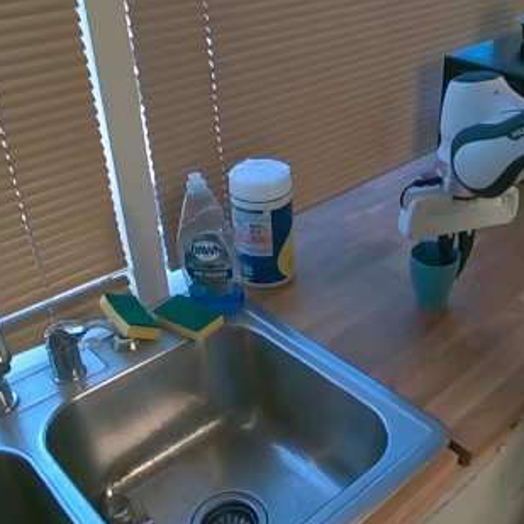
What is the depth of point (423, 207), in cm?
104.7
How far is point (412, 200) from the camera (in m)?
1.039
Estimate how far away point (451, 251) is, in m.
1.118
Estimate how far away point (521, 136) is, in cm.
83.4
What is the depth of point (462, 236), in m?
1.113
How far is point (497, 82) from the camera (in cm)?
95.2
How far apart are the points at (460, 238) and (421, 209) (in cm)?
11.3
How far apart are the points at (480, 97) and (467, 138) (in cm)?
10.2
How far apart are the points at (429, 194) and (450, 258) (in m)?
0.139
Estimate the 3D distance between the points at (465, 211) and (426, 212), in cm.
6.7
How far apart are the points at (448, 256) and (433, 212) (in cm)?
9.9
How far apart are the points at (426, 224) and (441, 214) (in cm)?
2.8
